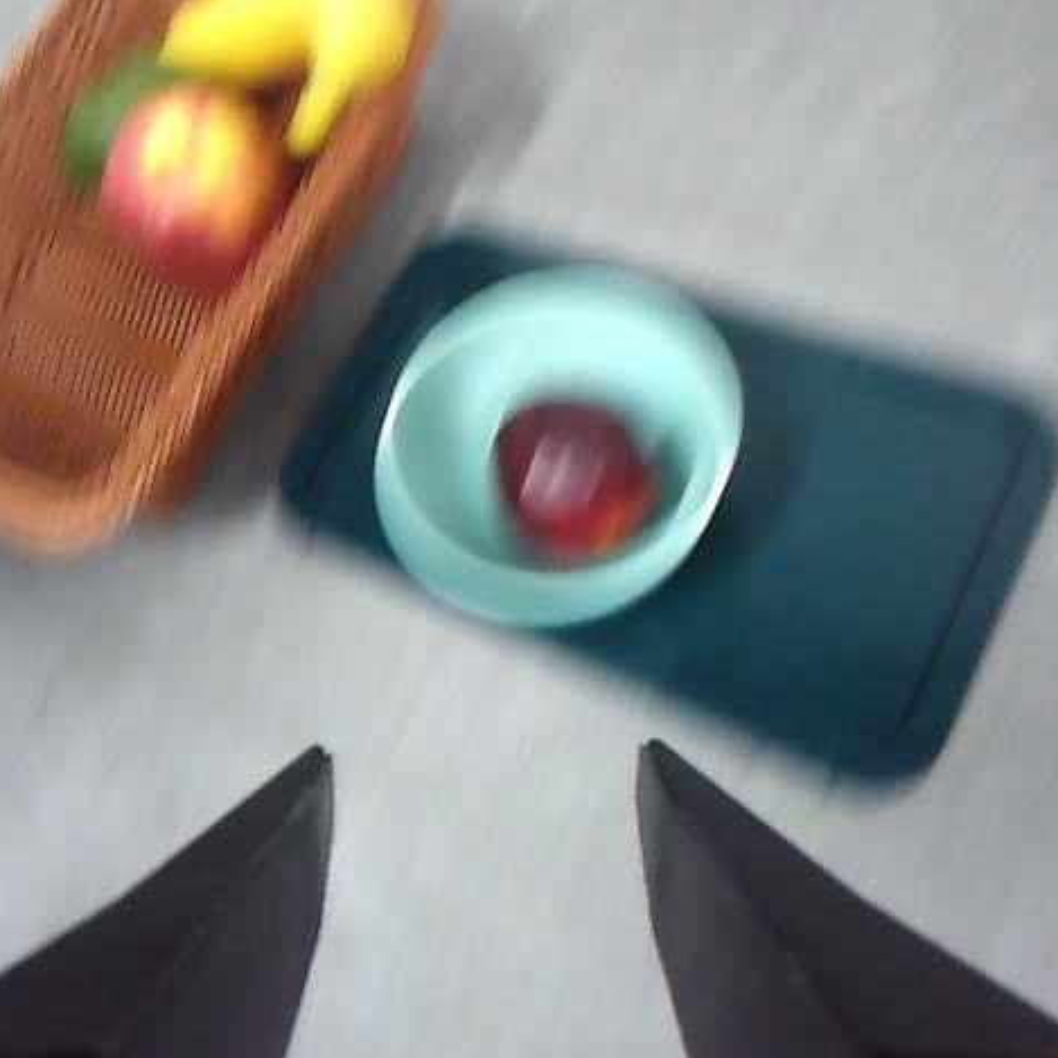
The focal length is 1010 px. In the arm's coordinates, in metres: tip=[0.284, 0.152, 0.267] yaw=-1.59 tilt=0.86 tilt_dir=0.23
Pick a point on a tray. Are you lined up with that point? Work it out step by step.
Tray: at (892, 562)
Where the gripper would land if lowered straight down: (681, 936)
Gap right in the image ≈ 0.083 m
Gap up in the image ≈ 0.120 m
Image right, in the arm's axes = (cos(yaw), sin(yaw)) = (cos(-1.59), sin(-1.59)) = (-0.019, -1.000)
Image up, in the arm's axes = (-sin(yaw), cos(yaw)) = (1.000, -0.019)
Move = gap right × image right + gap up × image up = 0.083 × (-0.019, -1.000) + 0.120 × (1.000, -0.019) = (0.118, -0.085) m
New position = tip + move = (0.284, 0.152) + (0.118, -0.085) = (0.402, 0.067) m
Length of the move = √(0.118² + (-0.085)²) = 0.145 m
Lined up (within 0.02 m)? 0.145 ≥ 0.02, so no
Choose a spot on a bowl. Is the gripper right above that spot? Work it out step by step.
Bowl: at (443, 479)
Where the gripper would land if lowered straight down: (681, 936)
Gap right in the image ≈ -0.069 m
Gap up in the image ≈ 0.153 m
Image right, in the arm's axes = (cos(yaw), sin(yaw)) = (cos(-1.59), sin(-1.59)) = (-0.019, -1.000)
Image up, in the arm's axes = (-sin(yaw), cos(yaw)) = (1.000, -0.019)
Move = gap right × image right + gap up × image up = -0.069 × (-0.019, -1.000) + 0.153 × (1.000, -0.019) = (0.154, 0.066) m
New position = tip + move = (0.284, 0.152) + (0.154, 0.066) = (0.438, 0.218) m
Length of the move = √(0.154² + 0.066²) = 0.168 m
Lined up (within 0.02 m)? 0.168 ≥ 0.02, so no
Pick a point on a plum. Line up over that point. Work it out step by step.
Plum: at (574, 479)
Where the gripper would land if lowered straight down: (681, 936)
Gap right in the image ≈ -0.018 m
Gap up in the image ≈ 0.135 m
Image right, in the arm's axes = (cos(yaw), sin(yaw)) = (cos(-1.59), sin(-1.59)) = (-0.019, -1.000)
Image up, in the arm's axes = (-sin(yaw), cos(yaw)) = (1.000, -0.019)
Move = gap right × image right + gap up × image up = -0.018 × (-0.019, -1.000) + 0.135 × (1.000, -0.019) = (0.135, 0.015) m
New position = tip + move = (0.284, 0.152) + (0.135, 0.015) = (0.419, 0.167) m
Length of the move = √(0.135² + 0.015²) = 0.136 m
Already lined up (within 0.02 m)? 0.136 ≥ 0.02, so no
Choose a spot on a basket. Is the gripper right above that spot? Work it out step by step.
Basket: at (14, 359)
Where the gripper would land if lowered straight down: (681, 936)
Gap right in the image ≈ -0.280 m
Gap up in the image ≈ 0.248 m
Image right, in the arm's axes = (cos(yaw), sin(yaw)) = (cos(-1.59), sin(-1.59)) = (-0.019, -1.000)
Image up, in the arm's axes = (-sin(yaw), cos(yaw)) = (1.000, -0.019)
Move = gap right × image right + gap up × image up = -0.280 × (-0.019, -1.000) + 0.248 × (1.000, -0.019) = (0.253, 0.275) m
New position = tip + move = (0.284, 0.152) + (0.253, 0.275) = (0.537, 0.427) m
Length of the move = √(0.253² + 0.275²) = 0.374 m
Lined up (within 0.02 m)? 0.374 ≥ 0.02, so no
